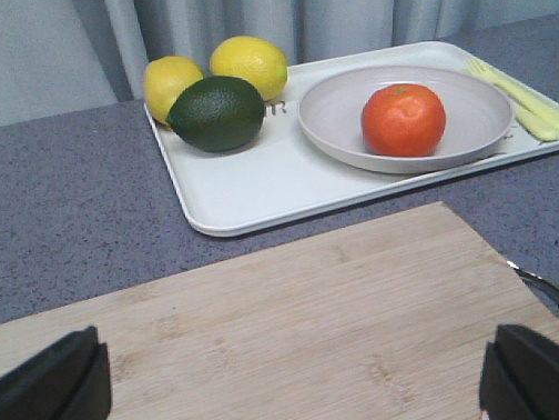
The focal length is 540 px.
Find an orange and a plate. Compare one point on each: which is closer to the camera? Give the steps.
Orange: at (403, 118), depth ≈ 44.1 cm
Plate: at (479, 112), depth ≈ 53.3 cm
Depths: 44.1 < 53.3
Answer: orange
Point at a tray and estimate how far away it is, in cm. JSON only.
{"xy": [280, 181], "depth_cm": 46.8}
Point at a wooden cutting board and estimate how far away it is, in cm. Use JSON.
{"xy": [295, 379], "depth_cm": 29.5}
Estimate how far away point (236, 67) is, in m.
0.55
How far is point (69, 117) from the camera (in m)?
0.59
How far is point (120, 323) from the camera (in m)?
0.33
